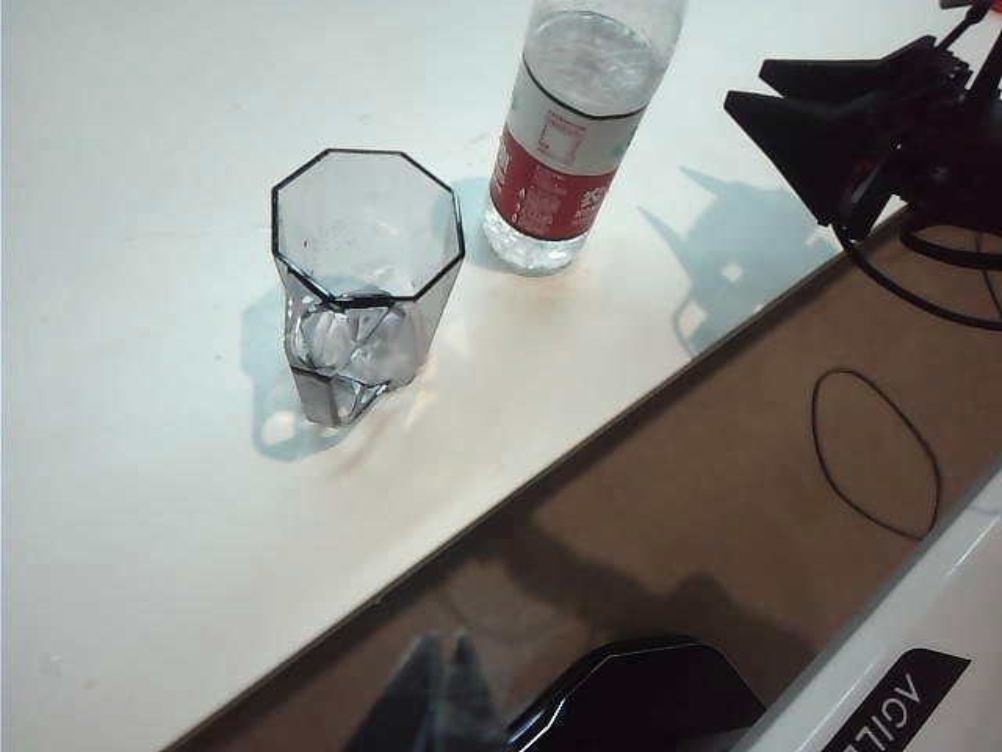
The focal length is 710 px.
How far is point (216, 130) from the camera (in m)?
0.427
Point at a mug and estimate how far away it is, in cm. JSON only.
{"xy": [364, 282], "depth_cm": 39.9}
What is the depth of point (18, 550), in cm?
30.9
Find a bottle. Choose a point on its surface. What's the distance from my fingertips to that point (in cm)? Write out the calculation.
Where the fingertips would meet: at (444, 663), depth ≈ 9.5 cm
Bottle: at (569, 140), depth ≈ 33.1 cm
Ahead = object depth - fingertip depth = 33.1 - 9.5 = 23.6 cm
Right of the fingertips ≈ 3.5 cm
Down from the fingertips ≈ -14.8 cm
Straight-line distance = √(ahead² + right² + down²) = √(23.6² + 3.5² + (-14.8)²) = 28.1 cm
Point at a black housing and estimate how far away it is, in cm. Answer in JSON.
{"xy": [641, 697], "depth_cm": 81.1}
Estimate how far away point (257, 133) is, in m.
0.431
